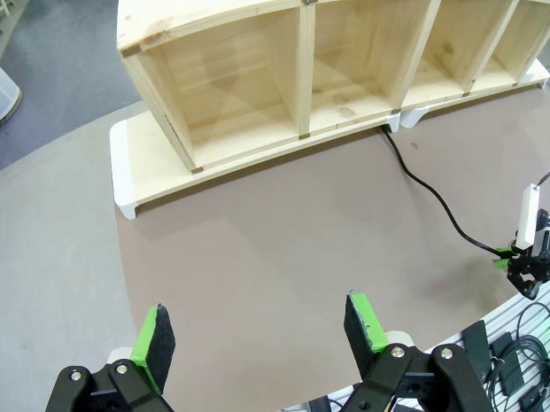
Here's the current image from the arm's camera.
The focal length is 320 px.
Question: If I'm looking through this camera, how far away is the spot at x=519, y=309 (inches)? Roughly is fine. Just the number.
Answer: 23

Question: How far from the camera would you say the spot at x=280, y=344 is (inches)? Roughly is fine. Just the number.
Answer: 19

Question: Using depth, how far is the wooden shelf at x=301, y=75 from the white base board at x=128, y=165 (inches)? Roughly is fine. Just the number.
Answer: 14

